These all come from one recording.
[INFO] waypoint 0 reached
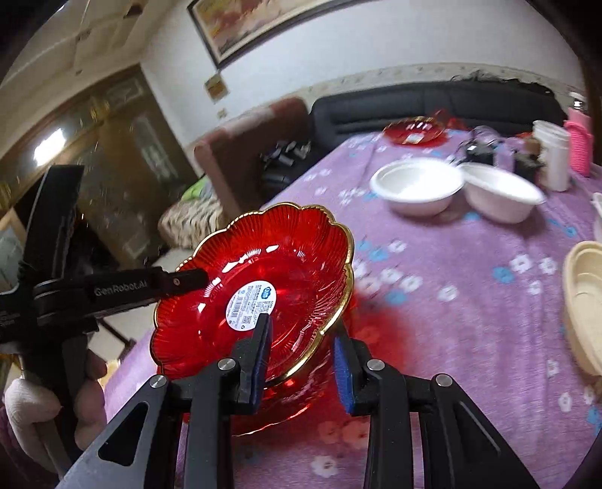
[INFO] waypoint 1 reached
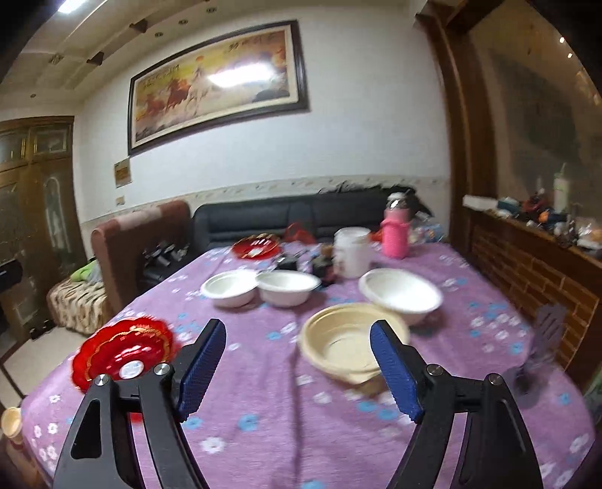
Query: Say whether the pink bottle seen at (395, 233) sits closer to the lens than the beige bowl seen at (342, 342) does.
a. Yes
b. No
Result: b.
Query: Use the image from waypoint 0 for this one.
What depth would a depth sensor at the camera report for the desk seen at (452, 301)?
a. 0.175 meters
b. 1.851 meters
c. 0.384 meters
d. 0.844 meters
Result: a.
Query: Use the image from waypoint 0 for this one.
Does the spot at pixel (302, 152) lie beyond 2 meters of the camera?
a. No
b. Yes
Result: a.
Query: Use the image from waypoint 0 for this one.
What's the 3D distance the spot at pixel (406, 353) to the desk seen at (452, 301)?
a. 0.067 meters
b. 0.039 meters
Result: a.
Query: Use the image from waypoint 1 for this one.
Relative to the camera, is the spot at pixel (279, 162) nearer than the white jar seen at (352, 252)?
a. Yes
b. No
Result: b.
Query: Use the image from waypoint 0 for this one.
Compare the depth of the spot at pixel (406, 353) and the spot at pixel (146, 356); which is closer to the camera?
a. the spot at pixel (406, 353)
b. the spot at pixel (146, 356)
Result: a.
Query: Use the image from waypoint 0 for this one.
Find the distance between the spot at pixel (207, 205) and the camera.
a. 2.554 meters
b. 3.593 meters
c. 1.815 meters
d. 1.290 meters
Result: c.
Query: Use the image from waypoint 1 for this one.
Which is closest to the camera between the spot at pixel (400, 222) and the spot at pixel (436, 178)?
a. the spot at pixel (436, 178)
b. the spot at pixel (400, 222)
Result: b.
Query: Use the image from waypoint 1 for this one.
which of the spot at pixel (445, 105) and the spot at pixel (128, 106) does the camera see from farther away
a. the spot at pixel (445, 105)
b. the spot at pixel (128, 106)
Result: b.
